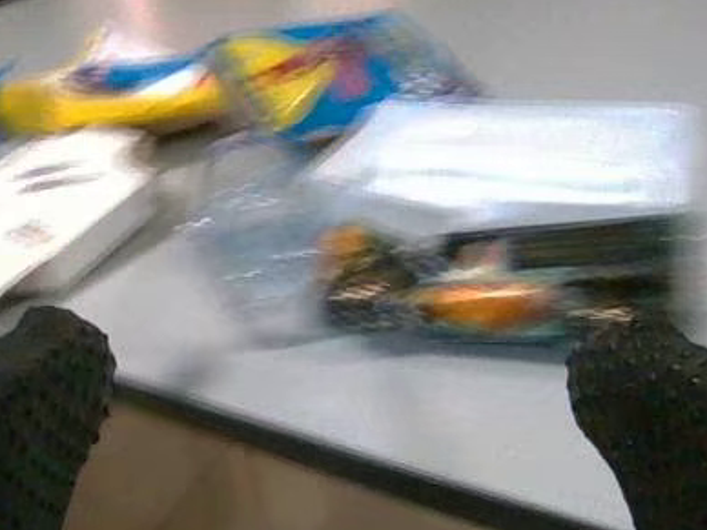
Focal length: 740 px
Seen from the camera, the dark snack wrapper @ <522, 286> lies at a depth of 233 millimetres.
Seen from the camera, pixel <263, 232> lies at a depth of 270 millimetres.
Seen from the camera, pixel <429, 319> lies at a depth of 241 millimetres.
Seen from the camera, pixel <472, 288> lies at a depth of 238 millimetres.
